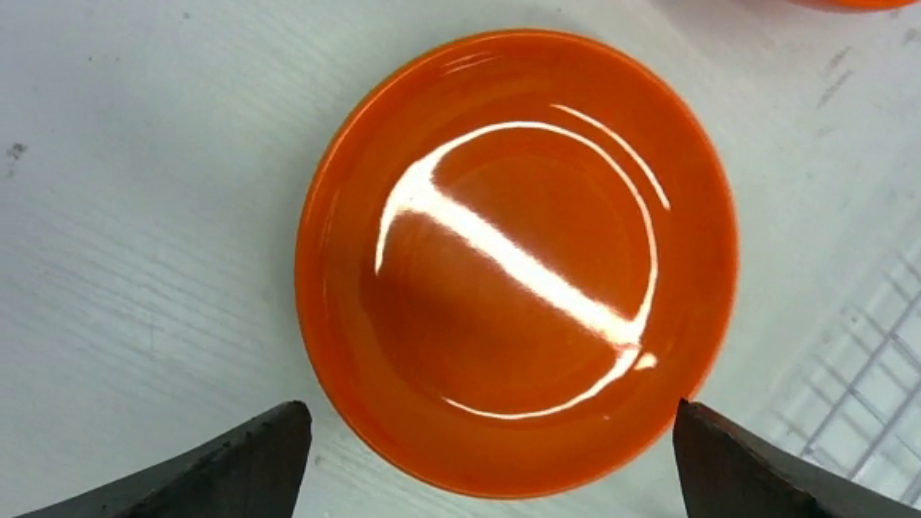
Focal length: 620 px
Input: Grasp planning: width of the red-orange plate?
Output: Best guess: 151 millimetres.
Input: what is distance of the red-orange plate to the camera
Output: I'd estimate 221 millimetres.
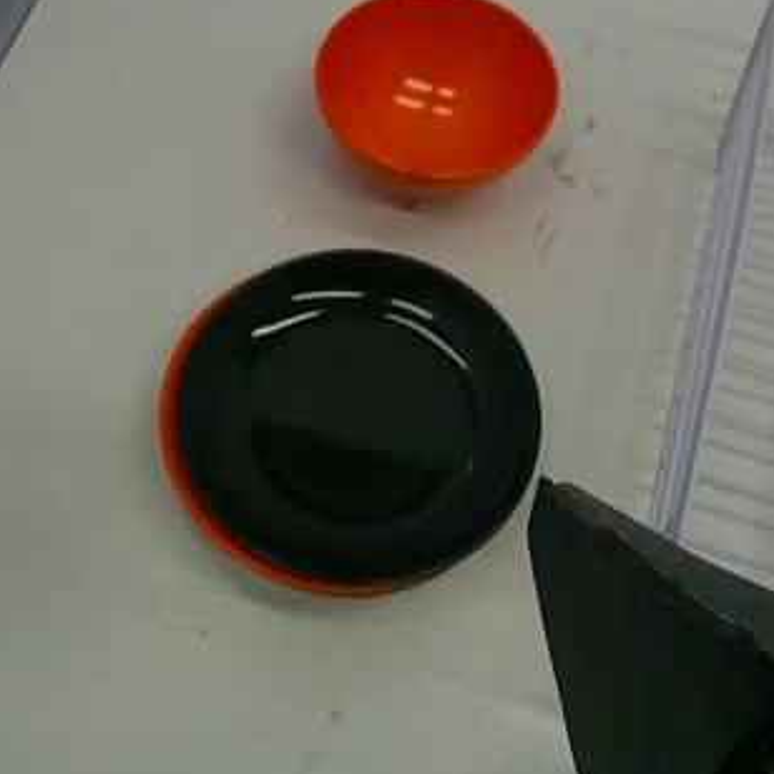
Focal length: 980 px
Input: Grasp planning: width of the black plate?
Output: Best guess: 148 millimetres.
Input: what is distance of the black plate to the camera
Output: I'd estimate 418 millimetres.
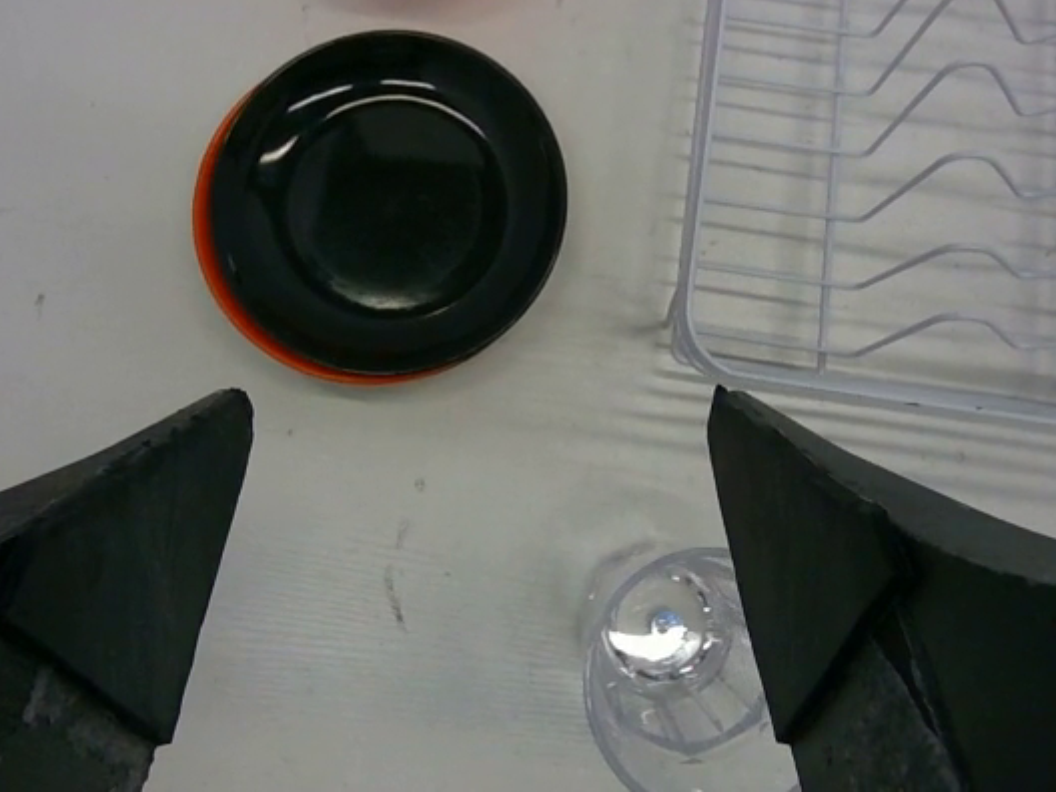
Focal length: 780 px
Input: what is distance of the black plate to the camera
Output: I'd estimate 340 millimetres.
